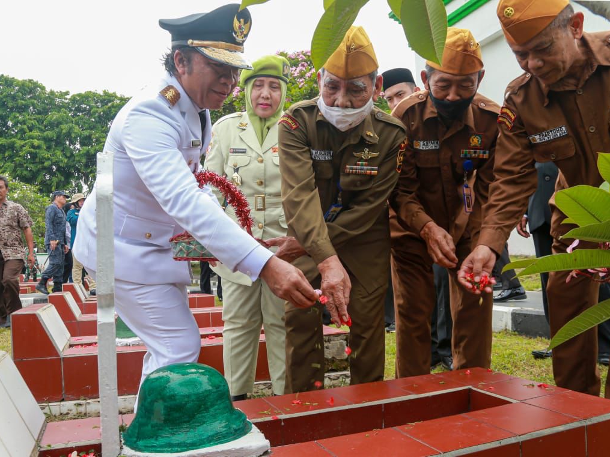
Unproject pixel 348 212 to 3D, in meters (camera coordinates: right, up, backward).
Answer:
(0.22, 0.08, -2.99)

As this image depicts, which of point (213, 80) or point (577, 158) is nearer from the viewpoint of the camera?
point (213, 80)

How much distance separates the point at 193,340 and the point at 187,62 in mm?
1071

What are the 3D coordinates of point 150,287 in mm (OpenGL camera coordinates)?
(-580, -221, -2174)

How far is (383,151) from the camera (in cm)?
304

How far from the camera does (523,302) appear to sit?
6521mm

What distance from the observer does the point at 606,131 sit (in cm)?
270

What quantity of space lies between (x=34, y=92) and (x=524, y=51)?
134 feet

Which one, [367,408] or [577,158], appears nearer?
[367,408]

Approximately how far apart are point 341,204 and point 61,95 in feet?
134

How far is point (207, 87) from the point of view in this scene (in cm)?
227

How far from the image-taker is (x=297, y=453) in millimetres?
1616

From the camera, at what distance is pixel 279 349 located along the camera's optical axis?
3.58 meters

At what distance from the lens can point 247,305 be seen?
136 inches

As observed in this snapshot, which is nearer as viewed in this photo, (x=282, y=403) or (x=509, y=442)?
(x=509, y=442)

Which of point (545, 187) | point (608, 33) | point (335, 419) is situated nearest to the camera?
point (335, 419)

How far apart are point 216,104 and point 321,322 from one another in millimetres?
1260

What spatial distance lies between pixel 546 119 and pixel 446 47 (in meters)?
0.61

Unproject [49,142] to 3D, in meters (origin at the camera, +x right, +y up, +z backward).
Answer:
(-15.80, 5.32, -35.89)

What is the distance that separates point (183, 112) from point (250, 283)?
1.38 meters

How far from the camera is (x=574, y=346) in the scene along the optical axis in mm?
2951

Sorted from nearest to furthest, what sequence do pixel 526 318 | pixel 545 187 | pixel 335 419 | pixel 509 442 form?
1. pixel 509 442
2. pixel 335 419
3. pixel 545 187
4. pixel 526 318

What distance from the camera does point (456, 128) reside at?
317cm
